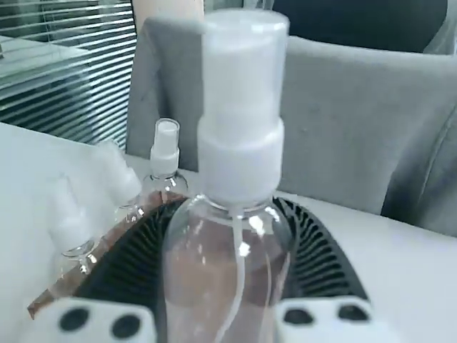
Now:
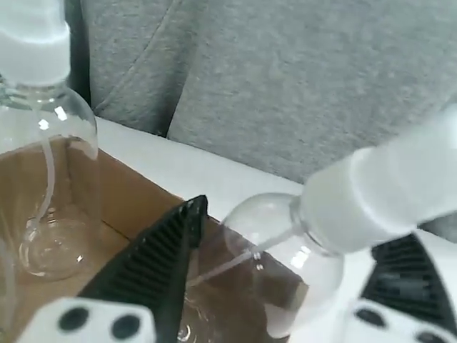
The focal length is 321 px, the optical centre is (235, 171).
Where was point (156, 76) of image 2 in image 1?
hidden
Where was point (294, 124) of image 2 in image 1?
[315, 164]
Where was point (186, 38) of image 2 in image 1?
hidden
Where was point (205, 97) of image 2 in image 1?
hidden
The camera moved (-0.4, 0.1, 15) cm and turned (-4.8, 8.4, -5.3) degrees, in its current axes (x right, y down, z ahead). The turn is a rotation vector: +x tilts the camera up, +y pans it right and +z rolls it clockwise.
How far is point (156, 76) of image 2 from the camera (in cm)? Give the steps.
In image 1: hidden, so can't triangulate
Depth by eye: about 28.4 cm
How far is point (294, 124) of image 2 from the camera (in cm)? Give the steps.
In image 1: (315, 164)
Lens distortion: small
Corrected for the turn = (315, 164) rotated by (4.8, -8.4, 5.3) degrees = (268, 143)
Shift in x = 268 - 294 = -26 px
Pixels from centre = 268 - 235 = 33 px
Depth = (focal length * move right - pixels from centre * move ahead) / shift = (321 * (-0.4) - 33 * 15) / (-26) = (-128.4 - 495) / (-26) = -623.4 / (-26) = 24.0 cm
